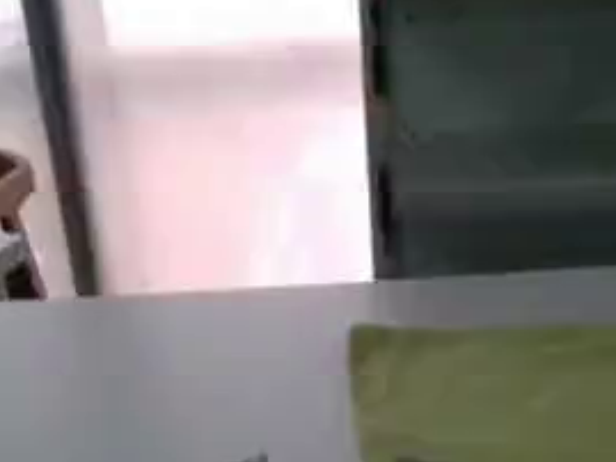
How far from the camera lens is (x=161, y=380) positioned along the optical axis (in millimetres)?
399

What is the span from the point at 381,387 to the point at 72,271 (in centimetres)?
150.0

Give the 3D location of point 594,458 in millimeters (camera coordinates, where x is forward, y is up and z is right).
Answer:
(296, -91, 114)

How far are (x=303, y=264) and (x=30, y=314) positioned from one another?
1184 millimetres

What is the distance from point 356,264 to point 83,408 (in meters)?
1.31

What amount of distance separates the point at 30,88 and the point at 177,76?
0.34 meters

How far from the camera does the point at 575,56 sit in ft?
4.39

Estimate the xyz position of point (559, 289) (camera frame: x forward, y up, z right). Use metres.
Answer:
(0.480, -0.038, 0.159)

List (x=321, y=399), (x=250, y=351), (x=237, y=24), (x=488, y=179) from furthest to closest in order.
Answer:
(x=237, y=24), (x=488, y=179), (x=250, y=351), (x=321, y=399)

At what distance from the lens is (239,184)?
5.444 ft

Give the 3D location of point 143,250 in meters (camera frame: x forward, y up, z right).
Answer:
(1.727, -0.047, -0.379)

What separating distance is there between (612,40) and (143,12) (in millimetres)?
912

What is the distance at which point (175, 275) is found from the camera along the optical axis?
173.3 cm

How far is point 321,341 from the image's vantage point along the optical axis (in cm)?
43.2

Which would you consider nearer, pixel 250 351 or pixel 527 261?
pixel 250 351

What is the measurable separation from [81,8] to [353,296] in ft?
4.34

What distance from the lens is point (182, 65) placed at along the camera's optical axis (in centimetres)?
161.4

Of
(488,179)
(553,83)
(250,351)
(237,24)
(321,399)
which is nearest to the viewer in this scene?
(321,399)

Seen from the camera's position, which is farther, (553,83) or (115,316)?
(553,83)

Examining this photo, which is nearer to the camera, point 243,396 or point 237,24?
point 243,396

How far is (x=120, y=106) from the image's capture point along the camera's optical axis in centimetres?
165.2

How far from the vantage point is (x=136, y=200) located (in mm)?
1699

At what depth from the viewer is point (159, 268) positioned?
1.73 meters
